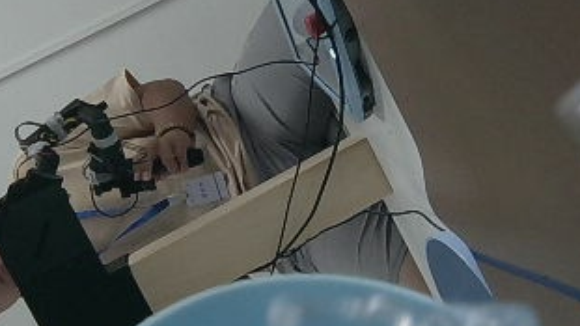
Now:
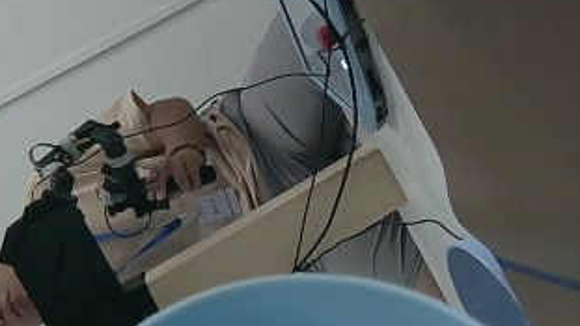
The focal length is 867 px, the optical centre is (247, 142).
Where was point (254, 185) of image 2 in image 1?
[242, 169]
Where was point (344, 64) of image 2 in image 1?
[332, 52]
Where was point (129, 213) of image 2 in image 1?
[115, 193]
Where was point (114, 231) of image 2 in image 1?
[100, 210]
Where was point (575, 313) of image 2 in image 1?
[545, 310]
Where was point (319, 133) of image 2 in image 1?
[306, 120]
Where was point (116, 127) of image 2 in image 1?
[103, 108]
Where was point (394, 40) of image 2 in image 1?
[376, 30]
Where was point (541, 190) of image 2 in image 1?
[514, 187]
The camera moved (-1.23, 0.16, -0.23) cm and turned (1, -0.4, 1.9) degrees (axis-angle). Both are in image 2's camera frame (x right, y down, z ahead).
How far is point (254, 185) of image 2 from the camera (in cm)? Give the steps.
Same point in image 1: (242, 169)
Lens distortion: small
With the camera's turn undone = (242, 169) rotated by (-1, 0.4, -1.9) degrees = (249, 184)
Disparity in x = 249 - 254 = -5 px, too small to triangulate
Estimated depth ≈ 167.1 cm
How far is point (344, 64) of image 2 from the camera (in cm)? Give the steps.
Same point in image 1: (332, 52)
Lens distortion: small
With the camera's turn undone = (332, 52) rotated by (-1, 0.4, -1.9) degrees = (335, 64)
Disparity in x = 335 - 344 = -9 px, too small to triangulate
Estimated depth ≈ 107.3 cm
